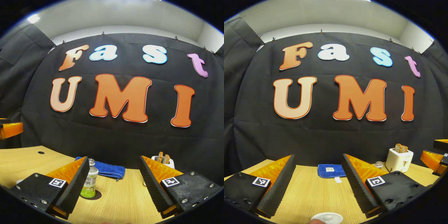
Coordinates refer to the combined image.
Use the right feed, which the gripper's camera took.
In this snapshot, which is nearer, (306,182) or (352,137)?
(306,182)

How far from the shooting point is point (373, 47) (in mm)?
648

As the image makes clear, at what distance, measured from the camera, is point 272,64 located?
22.11 inches

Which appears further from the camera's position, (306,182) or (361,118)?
(361,118)

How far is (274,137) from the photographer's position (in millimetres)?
560

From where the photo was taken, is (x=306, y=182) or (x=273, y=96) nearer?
(x=306, y=182)

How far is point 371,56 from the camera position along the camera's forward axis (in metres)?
0.636

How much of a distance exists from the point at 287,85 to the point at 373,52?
737 mm

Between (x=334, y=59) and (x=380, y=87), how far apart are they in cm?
39.1

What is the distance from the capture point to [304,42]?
62.3 centimetres

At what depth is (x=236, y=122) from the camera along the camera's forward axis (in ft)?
1.465

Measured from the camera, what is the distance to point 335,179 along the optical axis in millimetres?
449

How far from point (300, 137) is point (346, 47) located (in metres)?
0.864

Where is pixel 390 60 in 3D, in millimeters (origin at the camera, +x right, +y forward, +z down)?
(470, 630, -468)

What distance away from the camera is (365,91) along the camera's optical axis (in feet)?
1.986

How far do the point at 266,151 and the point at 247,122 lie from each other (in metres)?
0.283

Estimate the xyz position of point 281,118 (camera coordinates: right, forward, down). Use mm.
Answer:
(-351, 577, 47)

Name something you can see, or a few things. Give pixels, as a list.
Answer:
- round white teacup lid (327, 217)
